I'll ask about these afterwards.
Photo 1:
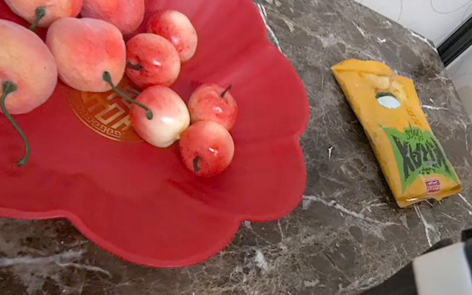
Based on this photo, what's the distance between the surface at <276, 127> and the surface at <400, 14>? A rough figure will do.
~19 inches

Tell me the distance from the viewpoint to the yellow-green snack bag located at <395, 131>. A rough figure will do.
Somewhere near 17 inches.

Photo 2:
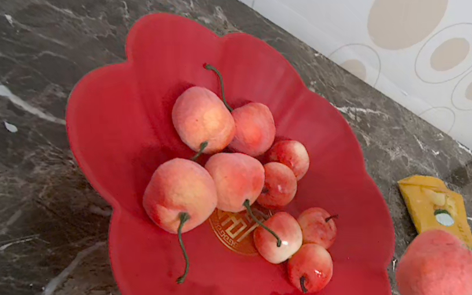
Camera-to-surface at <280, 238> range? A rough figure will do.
Depth: 10 inches.

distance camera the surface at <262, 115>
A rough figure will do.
Estimated at 12 inches.

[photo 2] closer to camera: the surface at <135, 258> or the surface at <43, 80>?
I'd say the surface at <135, 258>.

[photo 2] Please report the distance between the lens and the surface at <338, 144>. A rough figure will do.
14 inches from the camera.

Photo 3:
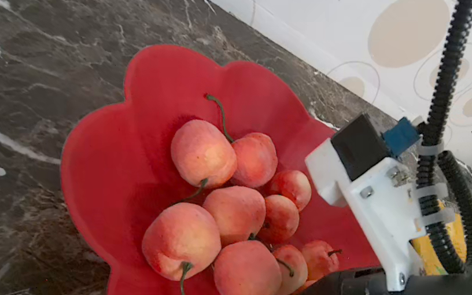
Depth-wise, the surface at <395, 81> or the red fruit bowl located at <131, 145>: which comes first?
The red fruit bowl located at <131, 145> is closer.

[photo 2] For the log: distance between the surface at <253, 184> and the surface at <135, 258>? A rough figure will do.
My estimate is 4 inches.

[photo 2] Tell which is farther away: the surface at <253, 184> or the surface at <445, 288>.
The surface at <253, 184> is the farther one.

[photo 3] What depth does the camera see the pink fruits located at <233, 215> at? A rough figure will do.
Its depth is about 10 inches.

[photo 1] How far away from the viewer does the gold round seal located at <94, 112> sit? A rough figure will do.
About 11 inches from the camera.

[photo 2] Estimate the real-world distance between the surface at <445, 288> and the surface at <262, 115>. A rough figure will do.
Straight line: 8 inches.

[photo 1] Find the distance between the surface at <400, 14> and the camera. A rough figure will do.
Looks like 26 inches.

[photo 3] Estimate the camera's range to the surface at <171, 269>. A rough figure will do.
Looks like 9 inches.

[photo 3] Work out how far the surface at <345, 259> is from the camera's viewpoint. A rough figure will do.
Estimated at 12 inches.

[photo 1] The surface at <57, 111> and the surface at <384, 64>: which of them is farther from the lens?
It would be the surface at <384, 64>.

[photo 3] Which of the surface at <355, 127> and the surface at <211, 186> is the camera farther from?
The surface at <211, 186> lies farther out.

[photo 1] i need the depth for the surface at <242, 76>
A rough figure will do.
The depth is 13 inches.

